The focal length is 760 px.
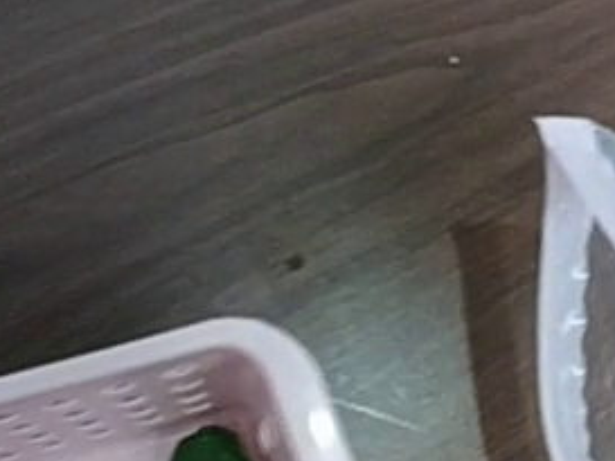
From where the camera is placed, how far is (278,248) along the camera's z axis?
25.8 cm

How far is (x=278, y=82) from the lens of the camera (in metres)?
0.281

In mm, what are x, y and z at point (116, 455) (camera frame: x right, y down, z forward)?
(-61, 71, 228)

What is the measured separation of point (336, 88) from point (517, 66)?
0.074 metres

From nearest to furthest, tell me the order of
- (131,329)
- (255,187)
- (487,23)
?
1. (131,329)
2. (255,187)
3. (487,23)

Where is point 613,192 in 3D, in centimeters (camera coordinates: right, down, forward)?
(7.6, -0.9, 17.8)

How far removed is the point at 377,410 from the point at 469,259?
63 mm

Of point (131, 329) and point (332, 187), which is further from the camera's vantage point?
point (332, 187)

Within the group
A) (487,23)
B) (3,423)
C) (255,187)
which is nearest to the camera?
(3,423)

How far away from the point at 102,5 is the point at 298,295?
0.464ft

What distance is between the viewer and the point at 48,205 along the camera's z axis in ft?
0.848

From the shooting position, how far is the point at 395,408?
0.791ft

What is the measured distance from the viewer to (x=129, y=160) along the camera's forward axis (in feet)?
0.872

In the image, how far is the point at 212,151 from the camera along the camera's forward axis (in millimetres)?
269

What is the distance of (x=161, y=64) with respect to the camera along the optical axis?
0.281 m

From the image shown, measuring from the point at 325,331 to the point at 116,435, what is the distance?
76 millimetres

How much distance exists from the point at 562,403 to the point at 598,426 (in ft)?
0.108

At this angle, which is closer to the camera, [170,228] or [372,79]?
[170,228]

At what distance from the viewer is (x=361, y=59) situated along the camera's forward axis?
0.940ft

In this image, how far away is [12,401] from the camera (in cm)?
15.7

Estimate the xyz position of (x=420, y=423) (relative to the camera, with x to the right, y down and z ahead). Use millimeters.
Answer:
(36, 63, 240)

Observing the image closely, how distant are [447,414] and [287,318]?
0.062 m

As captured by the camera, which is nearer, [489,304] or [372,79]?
[489,304]
